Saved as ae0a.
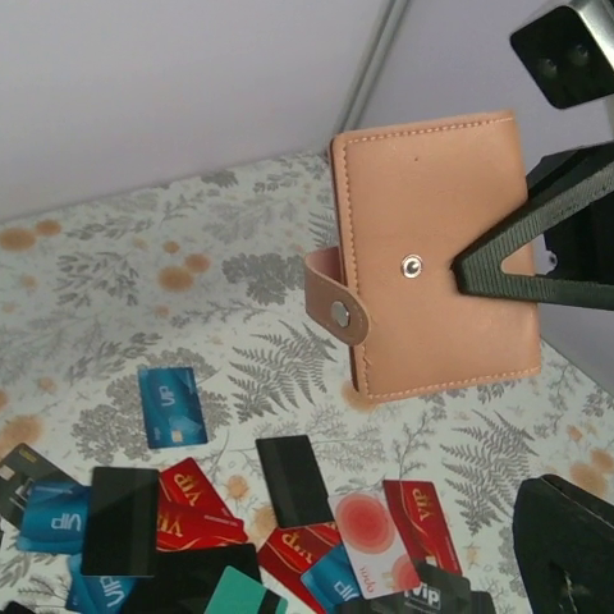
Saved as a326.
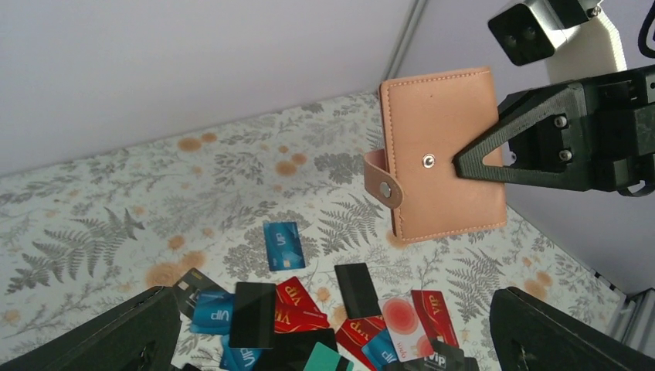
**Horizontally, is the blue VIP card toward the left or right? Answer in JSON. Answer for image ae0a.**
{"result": "left"}

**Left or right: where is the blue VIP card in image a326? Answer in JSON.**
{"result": "left"}

